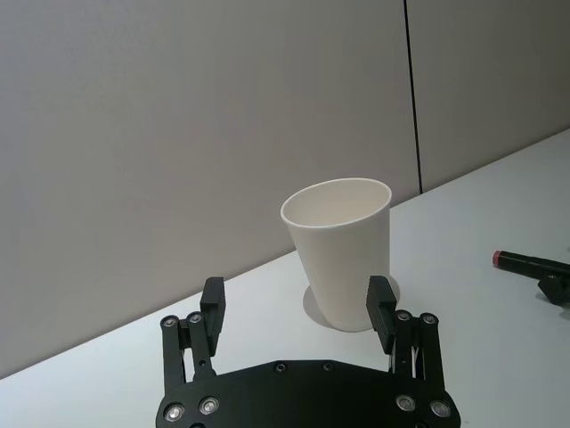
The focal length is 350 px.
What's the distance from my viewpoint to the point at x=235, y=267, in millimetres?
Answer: The estimated depth of the point at x=235, y=267 from the camera is 428 millimetres.
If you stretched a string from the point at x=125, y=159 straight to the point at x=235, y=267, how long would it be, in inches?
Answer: The point at x=125, y=159 and the point at x=235, y=267 sit about 6.9 inches from each other.
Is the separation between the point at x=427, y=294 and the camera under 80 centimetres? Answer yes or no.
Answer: yes
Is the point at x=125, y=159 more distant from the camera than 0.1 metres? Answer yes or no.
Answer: yes
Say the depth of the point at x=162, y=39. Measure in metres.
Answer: The distance from the camera to the point at x=162, y=39 is 0.319 metres.
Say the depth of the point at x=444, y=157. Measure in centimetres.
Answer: The range from the camera to the point at x=444, y=157 is 50.7 centimetres.
